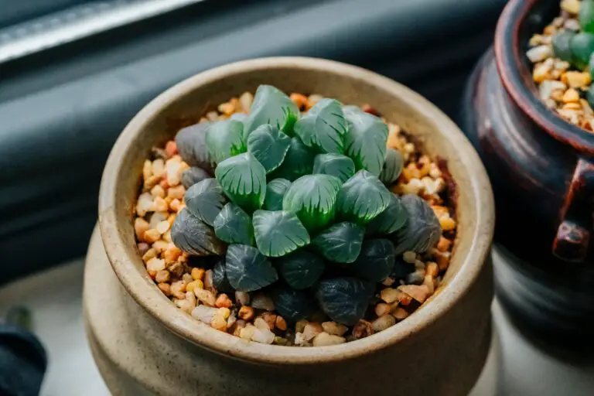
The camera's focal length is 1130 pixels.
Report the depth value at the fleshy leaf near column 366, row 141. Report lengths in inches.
10.4

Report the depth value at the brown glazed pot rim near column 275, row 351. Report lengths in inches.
9.4

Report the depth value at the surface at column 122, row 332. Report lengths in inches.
10.6

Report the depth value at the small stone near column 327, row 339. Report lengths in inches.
10.0

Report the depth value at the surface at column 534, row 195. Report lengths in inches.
11.1

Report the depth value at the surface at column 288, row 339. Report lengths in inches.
10.2

